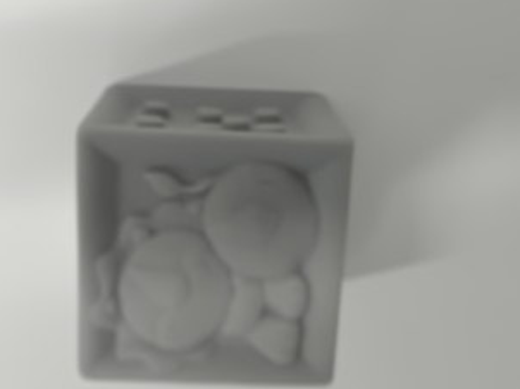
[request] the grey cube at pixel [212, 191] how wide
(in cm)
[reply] 5.3 cm
